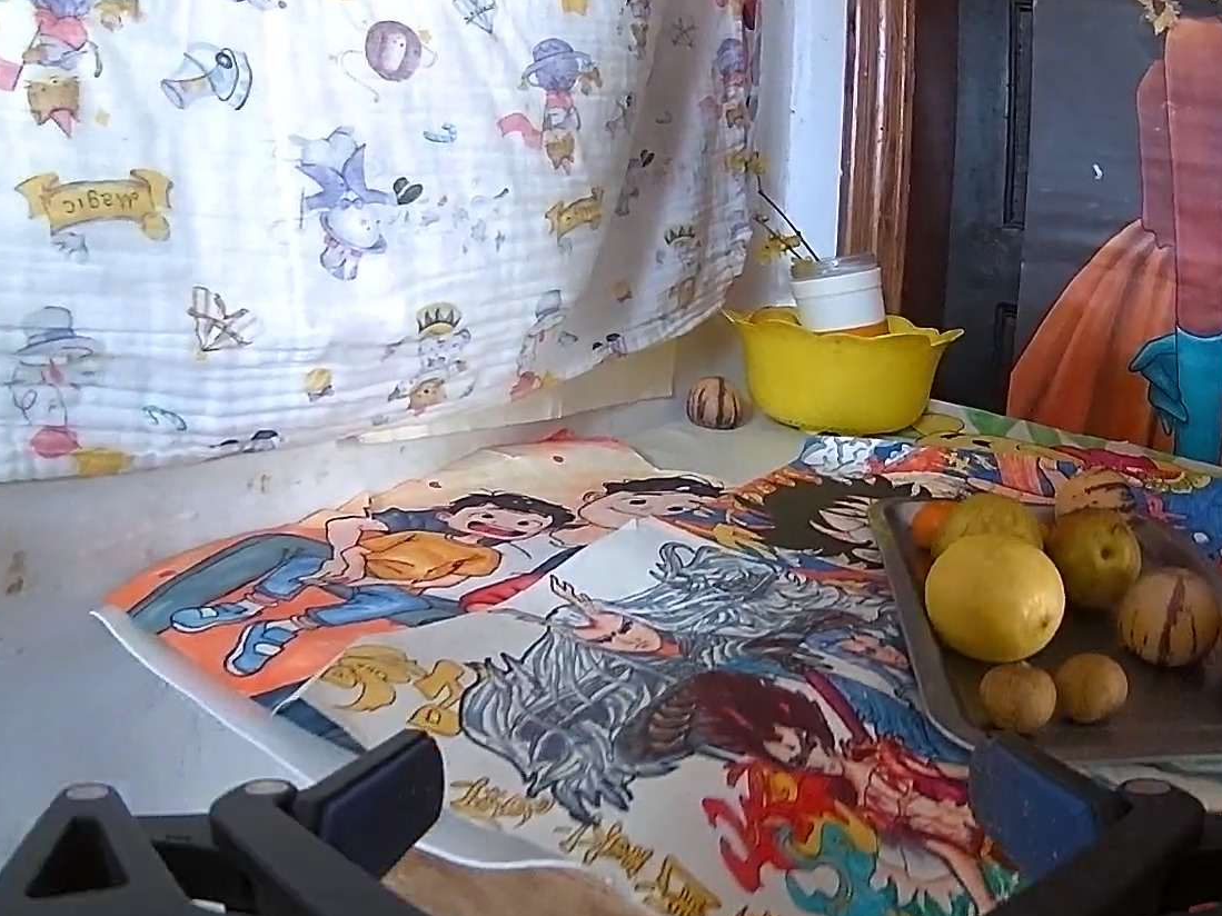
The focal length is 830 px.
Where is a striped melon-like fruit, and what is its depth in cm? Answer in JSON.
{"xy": [1170, 615], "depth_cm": 31.9}
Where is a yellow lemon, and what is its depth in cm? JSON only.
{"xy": [995, 598], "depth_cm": 31.6}
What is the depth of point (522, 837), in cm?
19.3
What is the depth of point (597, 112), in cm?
48.1
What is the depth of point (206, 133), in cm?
27.8
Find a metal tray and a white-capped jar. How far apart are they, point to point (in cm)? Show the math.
Metal tray: at (1201, 724), depth ≈ 28.2 cm
White-capped jar: at (840, 296), depth ≈ 69.4 cm
Offset in the image plane ≈ 29.8 cm
Depth offset = 69.4 - 28.2 = 41.2 cm
Straight-line distance = √(offset in the image plane² + depth offset²) = √(29.8² + 41.2²) = 50.8 cm
